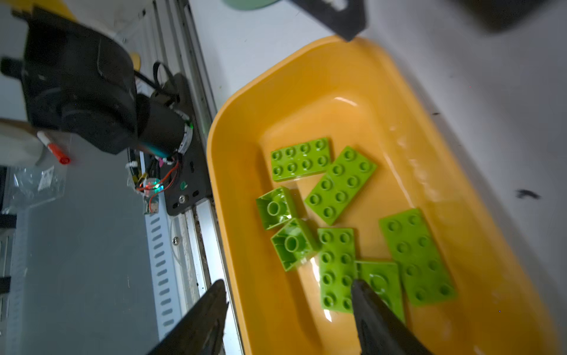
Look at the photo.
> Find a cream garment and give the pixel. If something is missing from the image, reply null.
null
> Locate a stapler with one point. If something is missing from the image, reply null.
null
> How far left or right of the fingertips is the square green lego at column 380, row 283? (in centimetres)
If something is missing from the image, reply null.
right by 7.6 cm
